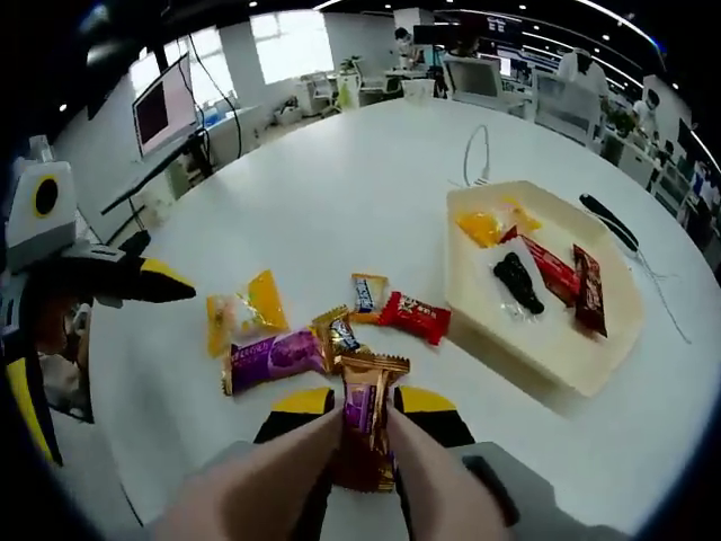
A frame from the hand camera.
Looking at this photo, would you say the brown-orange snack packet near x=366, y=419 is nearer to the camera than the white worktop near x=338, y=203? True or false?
true

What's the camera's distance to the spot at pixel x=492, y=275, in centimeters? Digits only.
16.3

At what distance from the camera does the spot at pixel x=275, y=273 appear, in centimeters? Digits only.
20.3

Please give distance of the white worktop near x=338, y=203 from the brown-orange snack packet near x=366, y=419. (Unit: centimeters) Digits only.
22.1

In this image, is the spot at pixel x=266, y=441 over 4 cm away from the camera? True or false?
true

